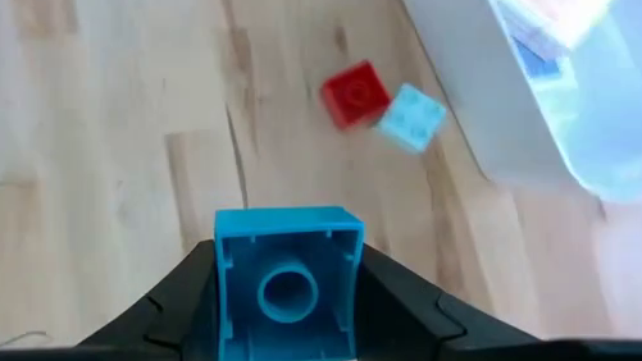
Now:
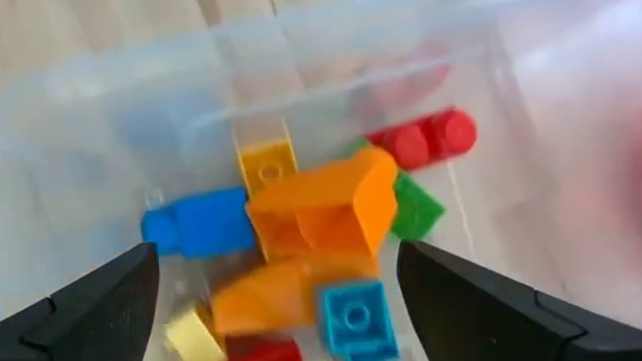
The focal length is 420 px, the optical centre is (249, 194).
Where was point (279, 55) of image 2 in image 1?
hidden
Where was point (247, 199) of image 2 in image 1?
out of view
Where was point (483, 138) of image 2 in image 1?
out of view
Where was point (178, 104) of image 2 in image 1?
hidden
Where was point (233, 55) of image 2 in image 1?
hidden
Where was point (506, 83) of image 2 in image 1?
out of view
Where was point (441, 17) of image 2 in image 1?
hidden
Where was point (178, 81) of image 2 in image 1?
hidden
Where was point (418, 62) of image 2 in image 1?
hidden
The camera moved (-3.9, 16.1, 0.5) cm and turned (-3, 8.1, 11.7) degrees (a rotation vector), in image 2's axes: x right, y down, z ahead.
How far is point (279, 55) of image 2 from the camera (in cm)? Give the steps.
Match in image 1: hidden, so can't triangulate
Estimated depth ~ 26.7 cm
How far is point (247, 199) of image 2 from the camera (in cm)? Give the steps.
Match in image 1: out of view, so can't triangulate
Estimated depth ~ 22.8 cm
